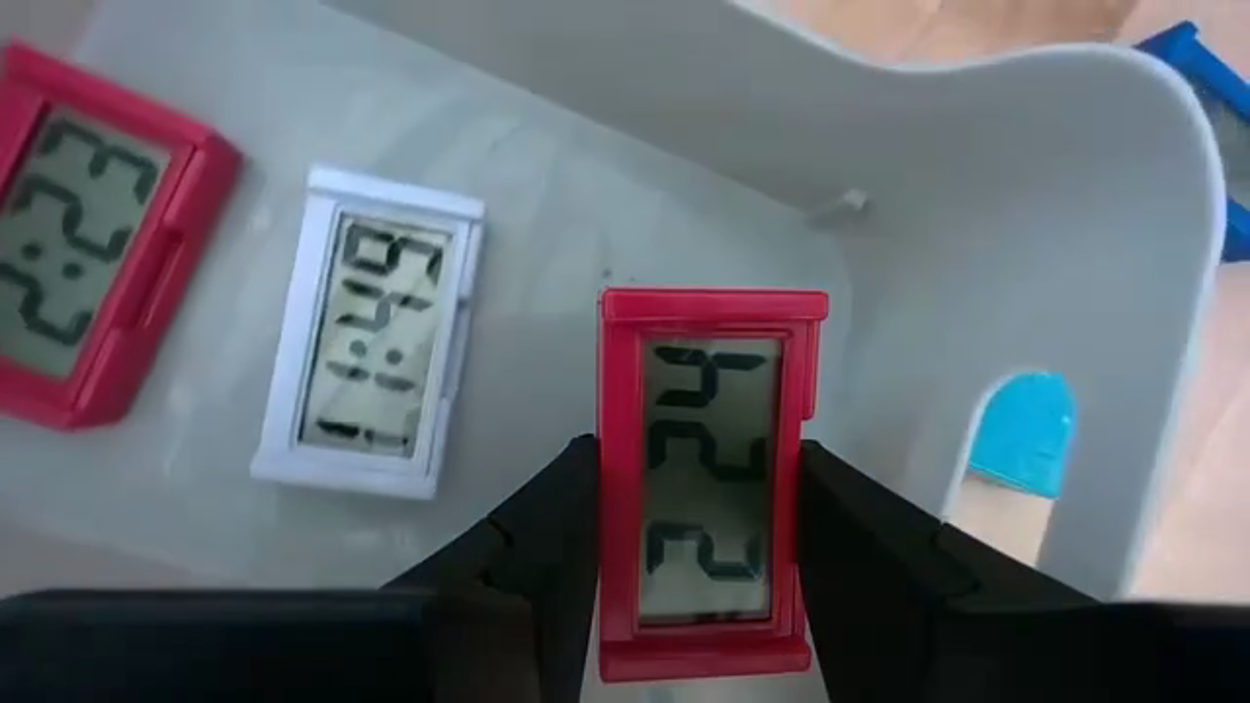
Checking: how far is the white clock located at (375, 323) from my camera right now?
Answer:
Roughly 139 mm.
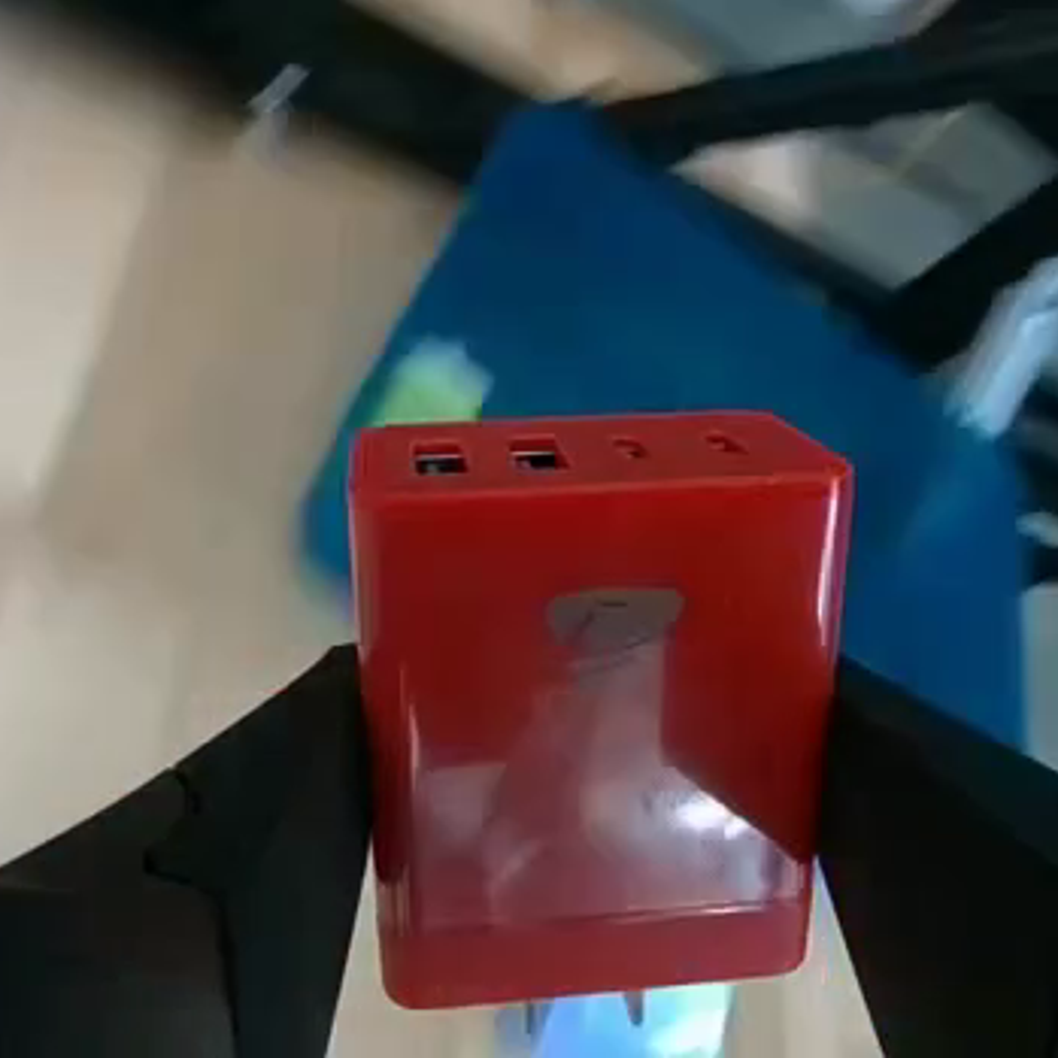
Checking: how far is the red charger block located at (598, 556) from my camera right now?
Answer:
Roughly 85 mm.
